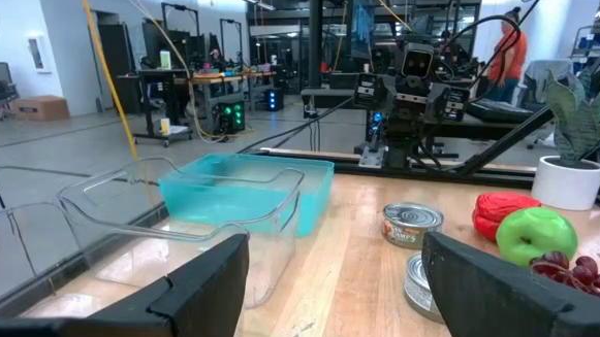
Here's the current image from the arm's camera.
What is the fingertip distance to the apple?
It measures 15.1 inches.
